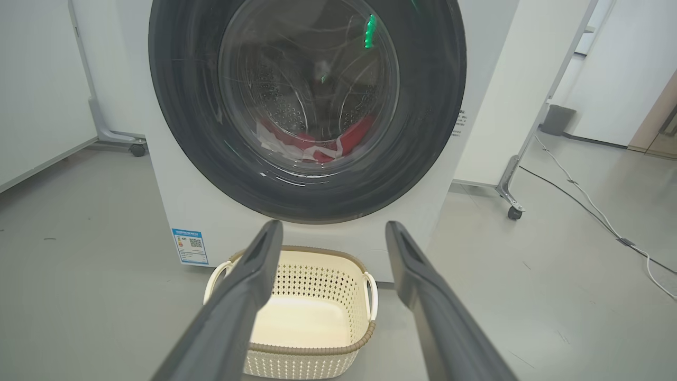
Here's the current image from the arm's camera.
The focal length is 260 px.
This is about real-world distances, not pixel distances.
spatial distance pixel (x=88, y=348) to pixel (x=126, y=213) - 46.8 centimetres.
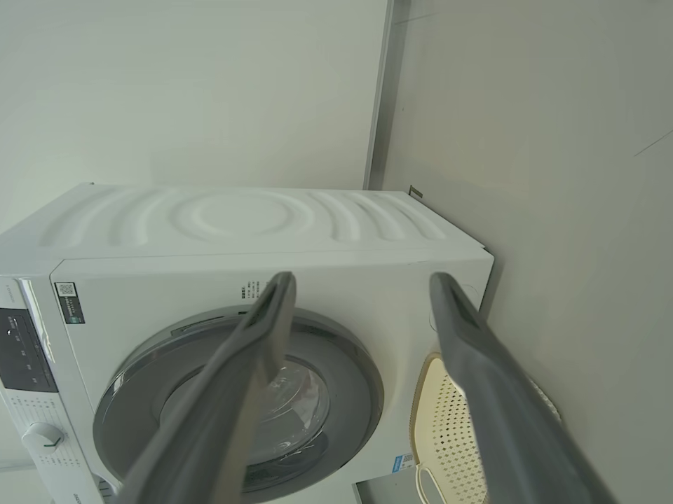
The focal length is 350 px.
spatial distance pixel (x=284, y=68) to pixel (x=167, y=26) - 28.7 centimetres.
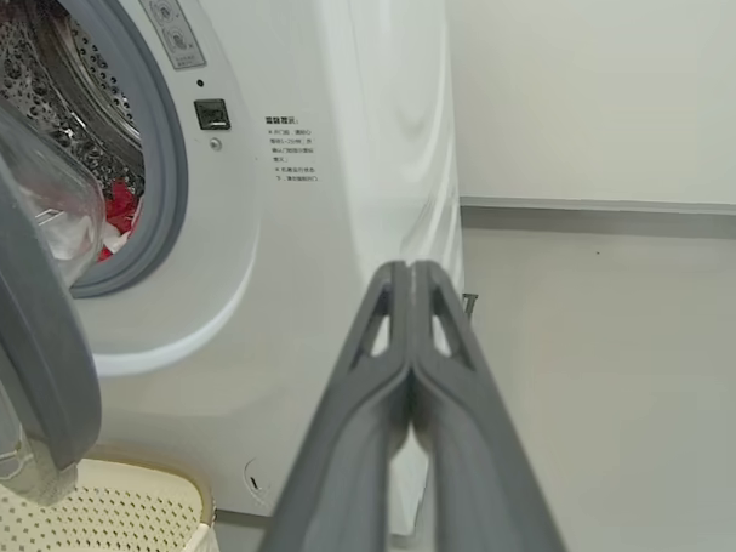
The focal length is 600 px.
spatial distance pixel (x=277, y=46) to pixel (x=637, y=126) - 75.2 centimetres.
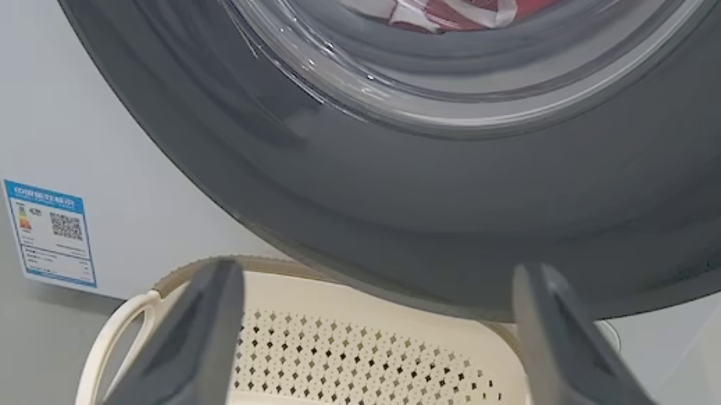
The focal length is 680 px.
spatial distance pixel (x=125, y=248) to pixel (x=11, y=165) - 10.8 centimetres.
